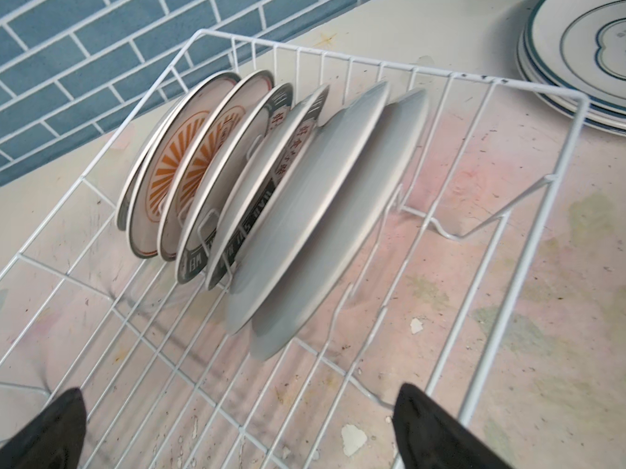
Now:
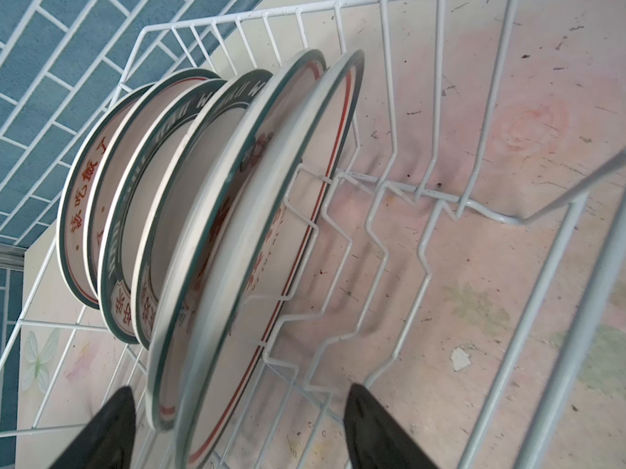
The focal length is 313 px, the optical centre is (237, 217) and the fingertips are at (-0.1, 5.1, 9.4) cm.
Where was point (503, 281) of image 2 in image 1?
[446, 276]
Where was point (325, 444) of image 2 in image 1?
[310, 391]
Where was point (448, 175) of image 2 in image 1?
[416, 202]
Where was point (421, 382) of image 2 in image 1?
[388, 341]
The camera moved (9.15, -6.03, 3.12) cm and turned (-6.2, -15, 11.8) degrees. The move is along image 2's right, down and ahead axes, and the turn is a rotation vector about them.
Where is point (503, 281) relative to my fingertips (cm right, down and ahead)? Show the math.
In image 1: (446, 276)
Lens distortion: small
With the camera's turn undone = (446, 276) rotated by (6.2, 15, -11.8) degrees = (597, 188)
Shift in x = 597 - 503 = 94 px
Pixels from centre = 597 - 237 = 360 px
Depth = (focal length · move right - pixels from centre · move ahead) / shift = (313 · 9.15 - 360 · 3.12) / 94 = (2863.95 - 1123.2) / 94 = 1740.75 / 94 = 18.5 cm
Right of the camera ≈ 15.8 cm
Down from the camera ≈ 3.5 cm
Offset = (right, down, depth) - fingertips = (15.8, 3.5, 18.5) - (-0.1, 5.1, 9.4) = (15.9, -1.6, 9.1) cm
Between the fingers? no
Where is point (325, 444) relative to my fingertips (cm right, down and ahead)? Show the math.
In image 1: (310, 391)
Lens distortion: small
With the camera's turn undone = (310, 391) rotated by (6.2, 15, -11.8) degrees = (432, 338)
Shift in x = 432 - 325 = 107 px
Pixels from centre = 432 - 237 = 195 px
Depth = (focal length · move right - pixels from centre · move ahead) / shift = (313 · 9.15 - 195 · 3.12) / 107 = (2863.95 - 608.4) / 107 = 2255.55 / 107 = 21.1 cm
Right of the camera ≈ 6.0 cm
Down from the camera ≈ 14.2 cm
Offset = (right, down, depth) - fingertips = (6.0, 14.2, 21.1) - (-0.1, 5.1, 9.4) = (6.1, 9.1, 11.7) cm
Between the fingers? no
